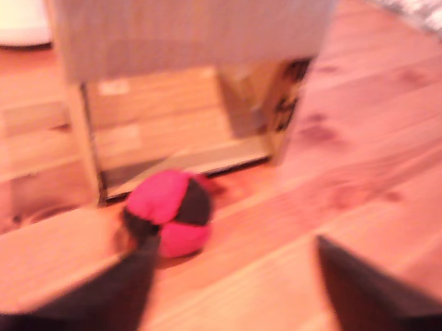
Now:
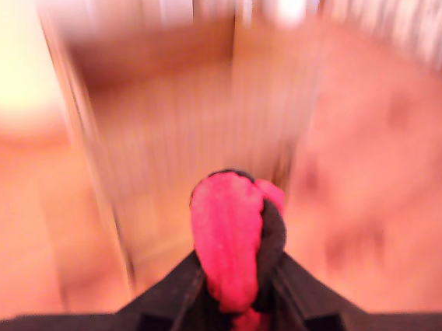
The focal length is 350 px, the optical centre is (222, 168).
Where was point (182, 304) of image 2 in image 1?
on the gripper
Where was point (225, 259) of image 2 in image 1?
moved
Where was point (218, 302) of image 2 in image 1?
on the gripper
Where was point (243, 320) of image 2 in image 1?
moved
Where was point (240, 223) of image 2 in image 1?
moved
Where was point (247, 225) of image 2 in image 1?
moved
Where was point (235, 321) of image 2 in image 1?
moved
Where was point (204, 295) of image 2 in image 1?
on the gripper
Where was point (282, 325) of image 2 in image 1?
on the gripper
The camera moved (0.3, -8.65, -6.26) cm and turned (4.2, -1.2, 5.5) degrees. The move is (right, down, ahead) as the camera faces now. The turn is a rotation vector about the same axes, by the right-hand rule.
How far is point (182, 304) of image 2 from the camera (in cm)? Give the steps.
In image 1: it moves with the camera, so can't triangulate
Depth by eye ~ 8.1 cm
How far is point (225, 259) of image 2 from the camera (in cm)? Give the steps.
In image 1: it moved, so can't triangulate
Depth by eye ~ 9.1 cm
